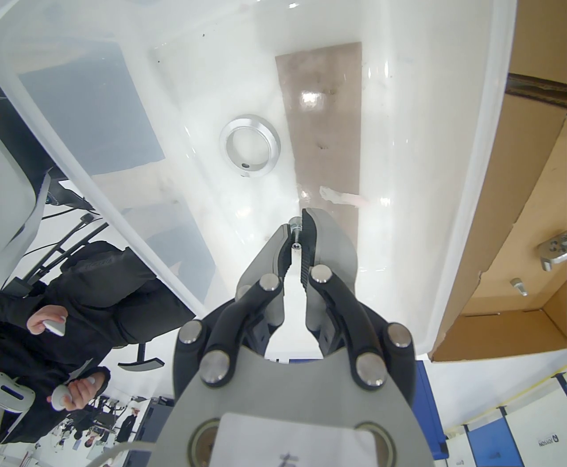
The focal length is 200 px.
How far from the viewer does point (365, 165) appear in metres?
0.192

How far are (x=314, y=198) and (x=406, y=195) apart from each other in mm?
98

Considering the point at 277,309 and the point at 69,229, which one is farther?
the point at 69,229

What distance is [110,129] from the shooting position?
167 mm

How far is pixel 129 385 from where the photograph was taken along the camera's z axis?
7.861 ft

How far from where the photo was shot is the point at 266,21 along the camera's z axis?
0.130 m

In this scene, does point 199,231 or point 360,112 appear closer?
point 360,112

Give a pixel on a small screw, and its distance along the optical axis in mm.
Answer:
[295, 223], 126 mm

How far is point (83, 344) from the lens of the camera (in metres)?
0.639

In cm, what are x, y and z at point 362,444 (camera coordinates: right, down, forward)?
(1.4, 5.1, 4.4)

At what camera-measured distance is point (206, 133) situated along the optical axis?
173 millimetres

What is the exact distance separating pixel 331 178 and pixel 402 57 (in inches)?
4.09

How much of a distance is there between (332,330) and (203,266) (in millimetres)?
239

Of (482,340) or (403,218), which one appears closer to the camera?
(403,218)

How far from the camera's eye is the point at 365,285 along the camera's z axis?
0.304 m

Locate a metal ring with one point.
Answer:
[250, 146]

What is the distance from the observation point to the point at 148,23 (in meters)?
0.129

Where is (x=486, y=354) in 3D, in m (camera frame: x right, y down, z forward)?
(0.263, 0.192, 0.279)

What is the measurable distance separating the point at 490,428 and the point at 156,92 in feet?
13.741
